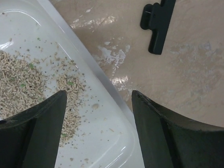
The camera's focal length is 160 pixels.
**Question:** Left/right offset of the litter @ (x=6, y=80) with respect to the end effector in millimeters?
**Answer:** Something like 134 millimetres left.

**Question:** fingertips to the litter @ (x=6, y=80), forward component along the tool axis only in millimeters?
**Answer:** Approx. 54 millimetres.

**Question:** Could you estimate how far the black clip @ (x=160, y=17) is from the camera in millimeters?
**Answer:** About 224 millimetres from the camera.

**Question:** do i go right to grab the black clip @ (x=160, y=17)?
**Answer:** Yes

